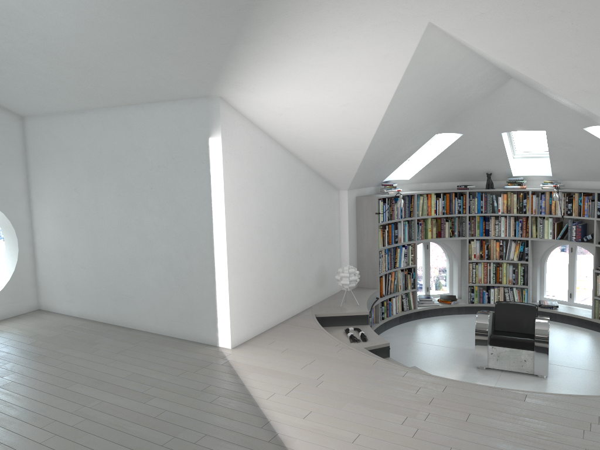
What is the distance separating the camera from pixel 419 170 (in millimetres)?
8139

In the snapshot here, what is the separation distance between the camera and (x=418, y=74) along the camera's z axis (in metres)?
4.36

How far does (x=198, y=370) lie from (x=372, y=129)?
2.92 metres

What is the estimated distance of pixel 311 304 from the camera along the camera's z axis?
22.6ft

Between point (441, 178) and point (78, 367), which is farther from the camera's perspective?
point (441, 178)

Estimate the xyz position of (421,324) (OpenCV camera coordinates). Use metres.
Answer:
(1.90, 1.80, 8.11)

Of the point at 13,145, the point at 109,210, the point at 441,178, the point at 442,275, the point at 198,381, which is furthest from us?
the point at 442,275

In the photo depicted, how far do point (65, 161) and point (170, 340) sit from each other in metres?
2.66

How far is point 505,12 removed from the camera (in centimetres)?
326

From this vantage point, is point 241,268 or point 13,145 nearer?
point 241,268

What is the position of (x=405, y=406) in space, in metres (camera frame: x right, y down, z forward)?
(0.83, 1.56, 4.10)

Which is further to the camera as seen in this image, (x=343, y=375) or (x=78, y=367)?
(x=78, y=367)

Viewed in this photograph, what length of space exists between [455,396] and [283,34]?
10.5 ft

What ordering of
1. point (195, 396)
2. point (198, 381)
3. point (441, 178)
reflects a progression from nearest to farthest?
point (195, 396)
point (198, 381)
point (441, 178)

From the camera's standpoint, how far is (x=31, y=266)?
705cm

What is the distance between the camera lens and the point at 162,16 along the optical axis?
3995mm

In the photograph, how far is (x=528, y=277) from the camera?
27.0 ft

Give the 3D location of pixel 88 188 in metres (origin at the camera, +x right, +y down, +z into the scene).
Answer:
(-2.59, -0.26, 6.36)

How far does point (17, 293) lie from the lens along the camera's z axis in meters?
6.89

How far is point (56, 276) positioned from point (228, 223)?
119 inches

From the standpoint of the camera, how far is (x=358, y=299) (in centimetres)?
714

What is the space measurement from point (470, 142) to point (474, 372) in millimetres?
3268

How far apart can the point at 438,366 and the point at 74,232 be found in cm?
489
